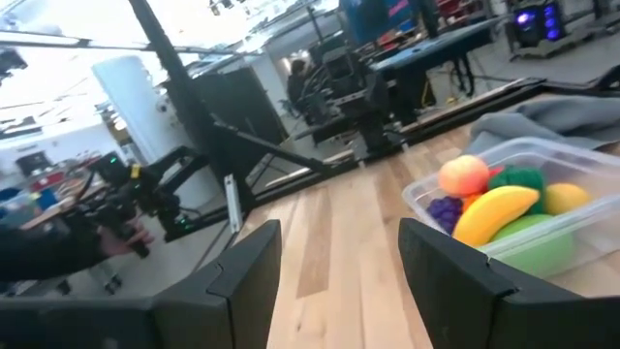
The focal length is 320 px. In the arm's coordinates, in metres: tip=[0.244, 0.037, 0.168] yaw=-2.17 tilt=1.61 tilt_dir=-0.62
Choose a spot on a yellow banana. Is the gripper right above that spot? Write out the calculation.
Yellow banana: pixel (494, 213)
Where the gripper would land: below the image
Gap right in the image ≈ 0.120 m
Gap up in the image ≈ 0.165 m
Image right, in the arm's axes = (cos(yaw), sin(yaw)) = (cos(-2.17), sin(-2.17)) = (-0.564, -0.826)
Image up, in the arm's axes = (-sin(yaw), cos(yaw)) = (0.826, -0.564)
Move = gap right × image right + gap up × image up = 0.120 × (-0.564, -0.826) + 0.165 × (0.826, -0.564) = (0.069, -0.192) m
Goal = tip + move = (0.244, 0.037) + (0.069, -0.192) = (0.313, -0.155) m
Length of the move = √(0.069² + (-0.192)²) = 0.204 m
Lined up (within 0.02 m)? 0.204 ≥ 0.02, so no
